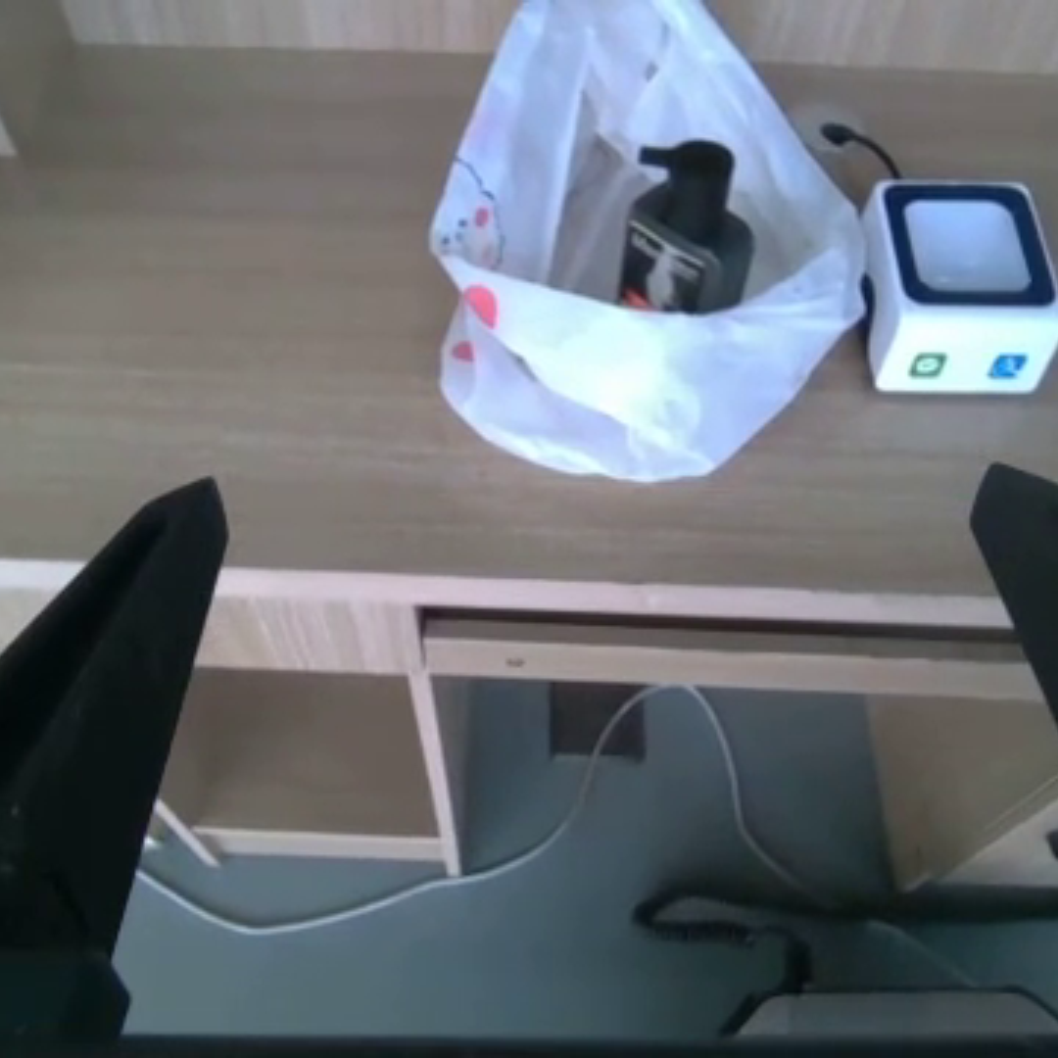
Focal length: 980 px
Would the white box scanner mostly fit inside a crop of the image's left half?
no
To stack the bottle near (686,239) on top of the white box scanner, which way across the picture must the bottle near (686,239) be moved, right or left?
right
